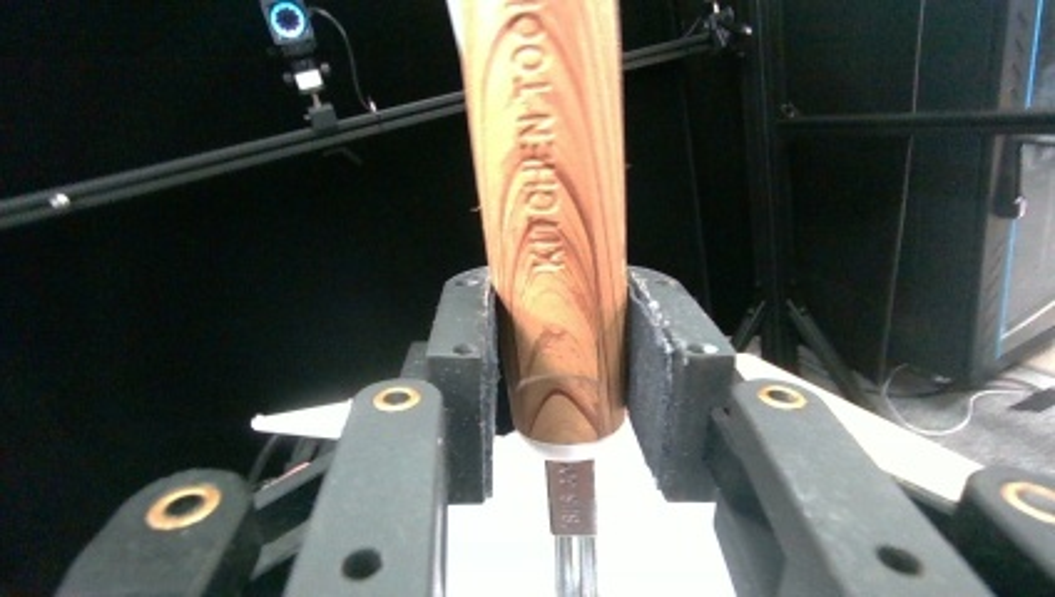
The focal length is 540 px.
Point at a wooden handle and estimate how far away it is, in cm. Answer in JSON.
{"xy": [541, 43], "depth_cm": 8.0}
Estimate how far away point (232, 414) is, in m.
1.065
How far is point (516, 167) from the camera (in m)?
0.086
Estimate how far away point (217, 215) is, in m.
0.960
